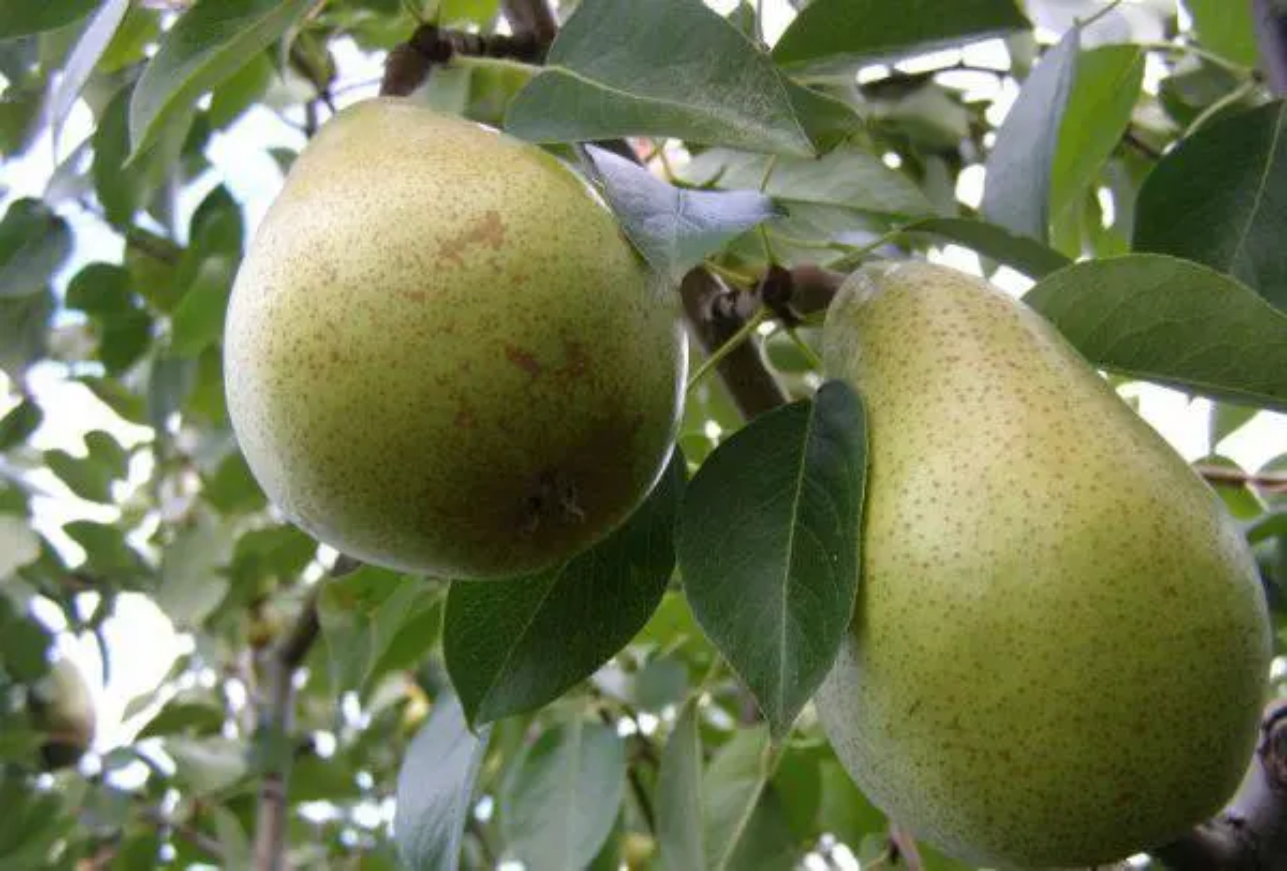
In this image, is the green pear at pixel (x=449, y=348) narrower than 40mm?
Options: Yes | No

No

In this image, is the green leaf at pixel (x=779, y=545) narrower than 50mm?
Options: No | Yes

Yes

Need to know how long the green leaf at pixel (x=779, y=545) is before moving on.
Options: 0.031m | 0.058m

0.058m

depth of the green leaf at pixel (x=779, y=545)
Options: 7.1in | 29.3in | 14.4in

14.4in

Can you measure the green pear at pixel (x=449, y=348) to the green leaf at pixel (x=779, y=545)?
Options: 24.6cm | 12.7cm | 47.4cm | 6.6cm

6.6cm

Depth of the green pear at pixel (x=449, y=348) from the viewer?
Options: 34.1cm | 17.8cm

34.1cm

